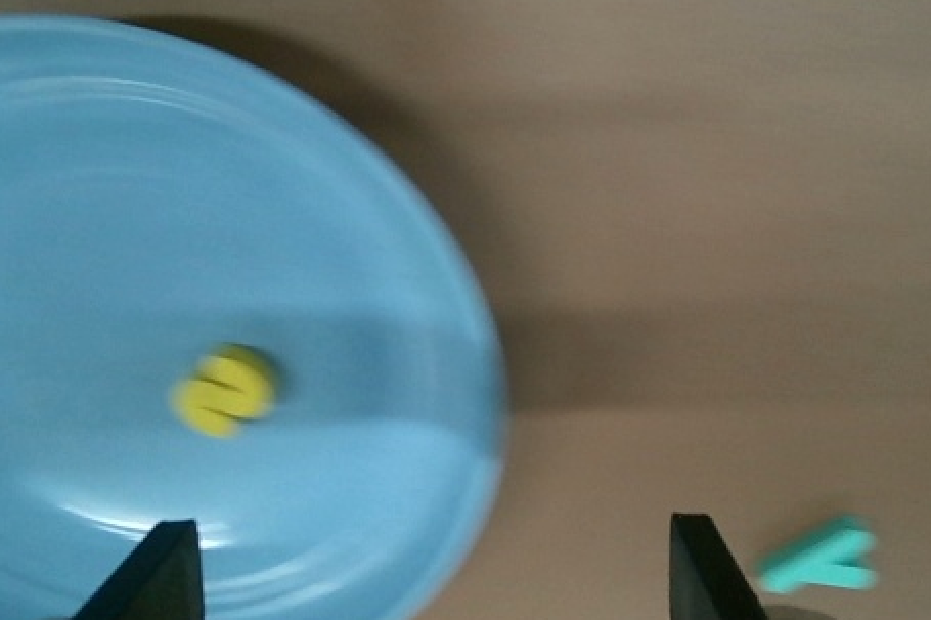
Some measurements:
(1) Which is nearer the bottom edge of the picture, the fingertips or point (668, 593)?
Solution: point (668, 593)
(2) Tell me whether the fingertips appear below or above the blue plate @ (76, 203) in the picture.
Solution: below
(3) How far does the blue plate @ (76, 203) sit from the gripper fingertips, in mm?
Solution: 122 millimetres
